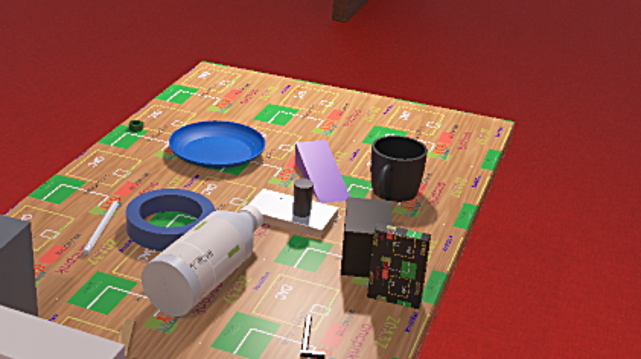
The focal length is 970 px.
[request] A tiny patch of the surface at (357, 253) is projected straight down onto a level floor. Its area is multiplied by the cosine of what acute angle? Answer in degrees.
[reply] About 90°
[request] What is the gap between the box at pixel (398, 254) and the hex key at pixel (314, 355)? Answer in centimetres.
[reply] About 8 cm
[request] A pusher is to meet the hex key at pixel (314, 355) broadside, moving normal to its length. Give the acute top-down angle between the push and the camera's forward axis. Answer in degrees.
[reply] About 86°
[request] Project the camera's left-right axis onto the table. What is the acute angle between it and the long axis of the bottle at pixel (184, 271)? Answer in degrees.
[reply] About 63°
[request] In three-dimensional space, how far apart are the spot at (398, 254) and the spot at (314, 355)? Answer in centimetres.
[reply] About 14 cm
